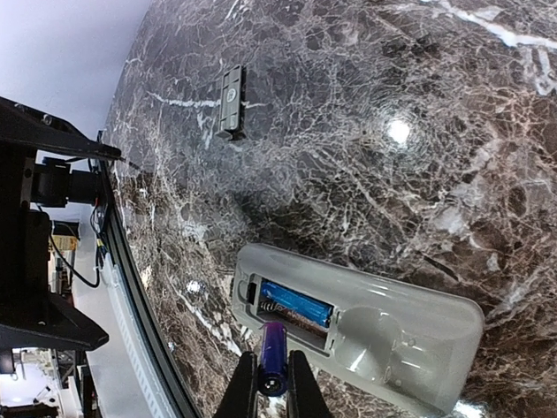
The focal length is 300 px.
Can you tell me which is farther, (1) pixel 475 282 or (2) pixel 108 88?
(2) pixel 108 88

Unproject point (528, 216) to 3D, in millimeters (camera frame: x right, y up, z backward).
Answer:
(91, -3, -85)

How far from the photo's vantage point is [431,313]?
9.3cm

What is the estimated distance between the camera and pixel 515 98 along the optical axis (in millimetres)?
88

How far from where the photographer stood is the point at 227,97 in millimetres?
224

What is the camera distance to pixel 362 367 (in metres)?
0.104

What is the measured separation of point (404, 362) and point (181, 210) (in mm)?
221

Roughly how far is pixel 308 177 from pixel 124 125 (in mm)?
426

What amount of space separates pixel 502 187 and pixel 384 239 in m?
0.056

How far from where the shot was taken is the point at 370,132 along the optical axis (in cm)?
13.7

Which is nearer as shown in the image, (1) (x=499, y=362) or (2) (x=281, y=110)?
(1) (x=499, y=362)

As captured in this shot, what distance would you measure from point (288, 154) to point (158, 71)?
0.299 metres

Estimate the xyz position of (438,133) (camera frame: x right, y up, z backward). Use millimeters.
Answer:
(67, 32, -113)

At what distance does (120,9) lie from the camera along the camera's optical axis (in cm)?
48.9

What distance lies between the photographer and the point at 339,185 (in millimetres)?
148

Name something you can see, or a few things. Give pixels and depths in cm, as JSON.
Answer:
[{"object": "grey bar", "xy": [231, 102], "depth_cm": 21.9}, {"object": "seated battery", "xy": [296, 304], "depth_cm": 13.5}]

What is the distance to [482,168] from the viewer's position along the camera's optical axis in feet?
0.325

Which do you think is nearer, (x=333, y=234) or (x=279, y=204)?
(x=333, y=234)
